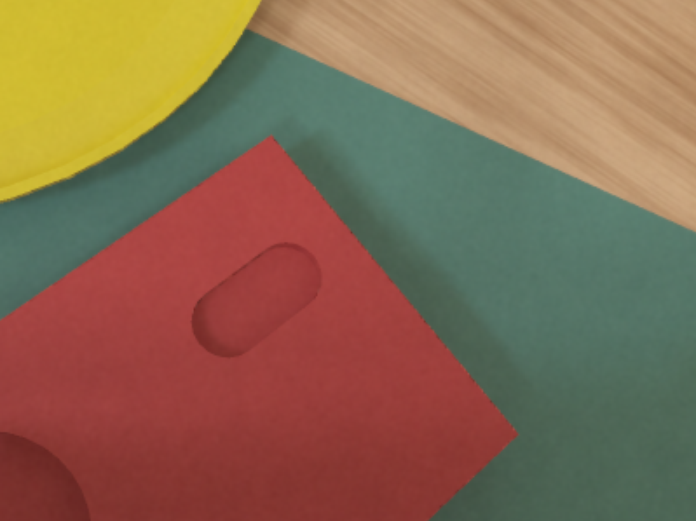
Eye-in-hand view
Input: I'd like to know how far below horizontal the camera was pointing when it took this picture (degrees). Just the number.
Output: 69
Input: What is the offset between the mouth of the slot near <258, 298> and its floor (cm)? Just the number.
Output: 0.3
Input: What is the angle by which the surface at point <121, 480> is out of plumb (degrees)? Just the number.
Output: 90
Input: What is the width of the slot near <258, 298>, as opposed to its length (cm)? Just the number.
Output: 1.4
